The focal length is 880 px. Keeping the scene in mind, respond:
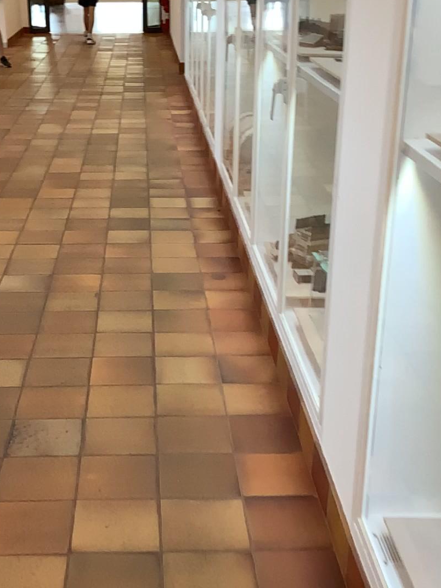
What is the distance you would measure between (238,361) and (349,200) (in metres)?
1.57

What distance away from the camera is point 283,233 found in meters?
4.22

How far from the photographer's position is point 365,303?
209 centimetres

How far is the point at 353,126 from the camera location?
2.04 meters

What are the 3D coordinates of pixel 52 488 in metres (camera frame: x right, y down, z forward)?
(-0.52, 0.60, 2.68)

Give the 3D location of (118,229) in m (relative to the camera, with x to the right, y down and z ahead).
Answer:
(-0.58, -0.36, 4.94)

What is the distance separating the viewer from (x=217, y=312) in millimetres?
4003

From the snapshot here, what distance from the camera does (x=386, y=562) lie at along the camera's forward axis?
209 centimetres

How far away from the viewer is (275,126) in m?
4.32

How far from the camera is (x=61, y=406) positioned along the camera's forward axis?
10.4ft

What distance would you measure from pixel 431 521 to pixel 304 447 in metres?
0.78

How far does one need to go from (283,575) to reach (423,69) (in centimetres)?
133

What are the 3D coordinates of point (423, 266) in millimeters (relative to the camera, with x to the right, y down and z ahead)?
(477, -65, 2106)

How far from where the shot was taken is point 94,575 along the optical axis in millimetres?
2312

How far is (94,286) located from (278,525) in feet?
6.50

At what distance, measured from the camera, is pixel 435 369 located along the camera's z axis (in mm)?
2153
